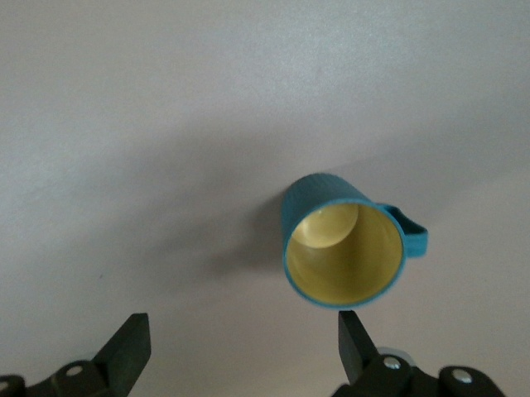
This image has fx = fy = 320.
1. Is the cup at (349,244) on the left or right of the gripper as seen in the photo?
right
2. Give the two-axis move, ignoring depth, that centers the gripper on the handle at (416,235). In centimetres, please. Round it. Just the number. Positive means right and up.
(14, 2)
3. What's the approach distance from the fingertips to the handle at (416,235)? In centimetres, please. Round it. Just the number.
10
4. how far is the cup at (349,244) in front of gripper along the direction its pointing
In centimetres, please. Round it. Just the number.
14
